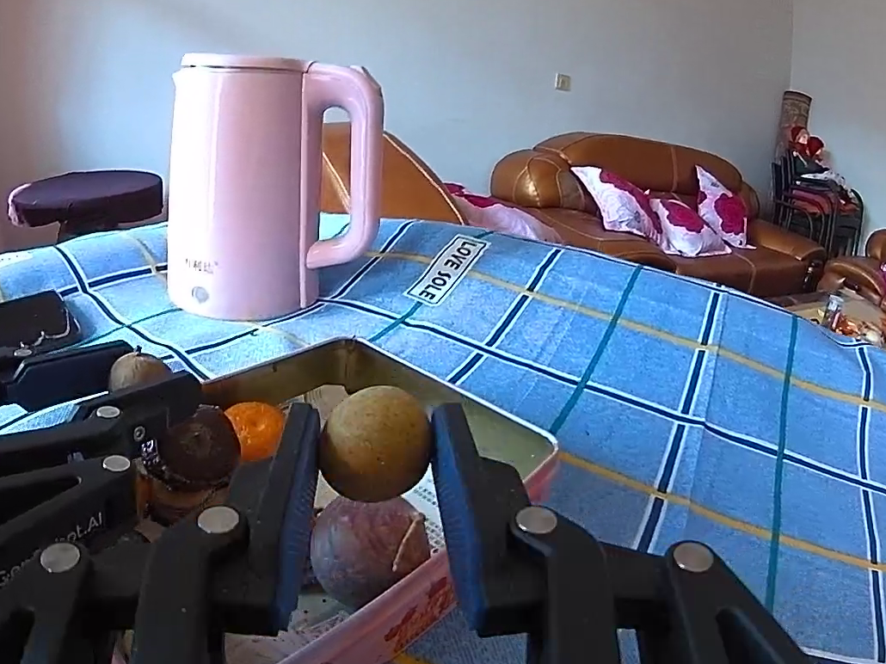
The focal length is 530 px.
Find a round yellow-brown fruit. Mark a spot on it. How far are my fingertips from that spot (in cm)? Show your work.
Where the fingertips would meet: pixel (374, 427), depth ≈ 12.9 cm
Round yellow-brown fruit: pixel (375, 440), depth ≈ 10.9 cm
Ahead = object depth - fingertip depth = 10.9 - 12.9 = -2.0 cm
Right of the fingertips ≈ 0.0 cm
Down from the fingertips ≈ -0.3 cm
Straight-line distance = √(ahead² + right² + down²) = √((-2.0)² + 0.0² + (-0.3)²) = 2.0 cm
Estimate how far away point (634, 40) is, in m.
2.601
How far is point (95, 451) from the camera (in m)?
0.123
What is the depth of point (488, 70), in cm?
242.8
